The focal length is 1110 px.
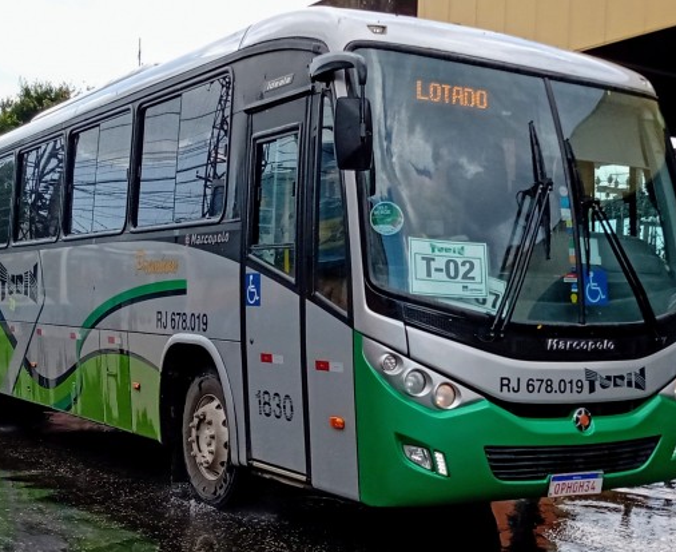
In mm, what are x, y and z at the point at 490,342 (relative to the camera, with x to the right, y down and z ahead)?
(836, 365, 6106)

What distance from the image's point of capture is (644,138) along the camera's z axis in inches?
288

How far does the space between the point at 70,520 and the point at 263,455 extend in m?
1.47

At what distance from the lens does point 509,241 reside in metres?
6.32

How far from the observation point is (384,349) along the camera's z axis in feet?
19.8

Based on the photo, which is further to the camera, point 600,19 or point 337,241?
point 600,19

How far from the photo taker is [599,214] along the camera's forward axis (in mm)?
6626

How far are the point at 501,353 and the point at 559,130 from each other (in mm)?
1530

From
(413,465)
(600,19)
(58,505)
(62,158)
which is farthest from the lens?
(600,19)

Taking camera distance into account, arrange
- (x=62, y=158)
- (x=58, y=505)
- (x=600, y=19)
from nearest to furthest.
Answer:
(x=58, y=505), (x=62, y=158), (x=600, y=19)

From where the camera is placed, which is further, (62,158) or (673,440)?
(62,158)

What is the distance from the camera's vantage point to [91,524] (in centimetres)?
734

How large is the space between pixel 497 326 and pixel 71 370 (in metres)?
5.41

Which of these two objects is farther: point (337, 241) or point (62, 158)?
point (62, 158)

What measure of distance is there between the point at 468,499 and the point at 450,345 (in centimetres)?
84

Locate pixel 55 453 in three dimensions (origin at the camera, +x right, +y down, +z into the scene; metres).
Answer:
(-2.69, 1.69, 10.58)

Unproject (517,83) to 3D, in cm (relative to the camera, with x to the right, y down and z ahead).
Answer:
(110, -118, 683)

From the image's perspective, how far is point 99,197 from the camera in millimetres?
9887

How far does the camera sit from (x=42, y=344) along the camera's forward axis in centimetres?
1113

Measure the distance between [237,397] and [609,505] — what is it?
2927 mm

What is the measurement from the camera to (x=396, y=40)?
656cm

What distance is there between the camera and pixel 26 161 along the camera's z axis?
1207 cm

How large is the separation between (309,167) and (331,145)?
23 cm
